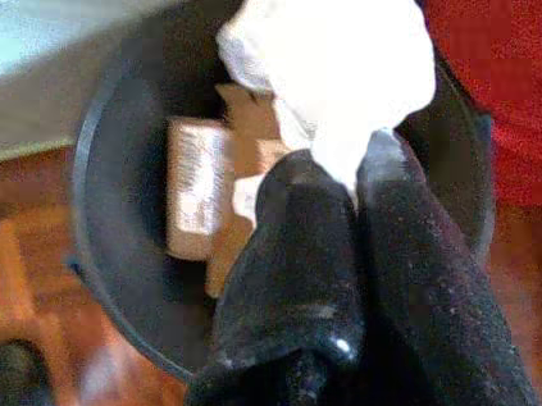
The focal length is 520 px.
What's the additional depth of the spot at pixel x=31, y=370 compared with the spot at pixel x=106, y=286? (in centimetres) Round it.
Roughly 29 cm farther from the camera.

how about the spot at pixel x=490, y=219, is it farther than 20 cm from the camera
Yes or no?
Yes

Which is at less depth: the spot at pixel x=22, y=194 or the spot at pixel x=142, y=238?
the spot at pixel x=142, y=238

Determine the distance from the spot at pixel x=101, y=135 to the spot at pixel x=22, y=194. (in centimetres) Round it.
About 34 cm apart.

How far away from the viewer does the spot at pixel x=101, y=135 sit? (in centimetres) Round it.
Roughly 36 cm.

